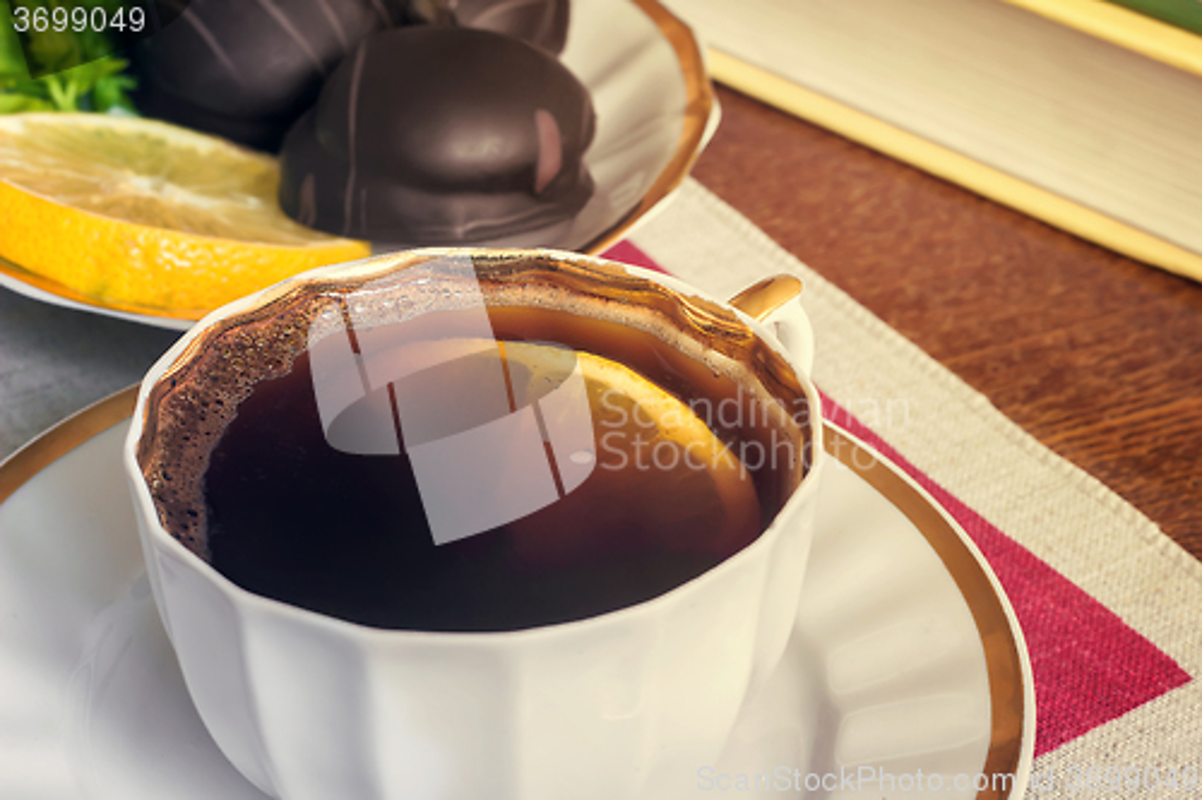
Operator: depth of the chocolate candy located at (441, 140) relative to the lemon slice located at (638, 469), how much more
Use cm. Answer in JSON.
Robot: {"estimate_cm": 6.7}
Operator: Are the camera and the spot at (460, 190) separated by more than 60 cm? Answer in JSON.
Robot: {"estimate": false}
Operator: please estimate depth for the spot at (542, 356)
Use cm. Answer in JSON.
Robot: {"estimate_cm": 17.3}
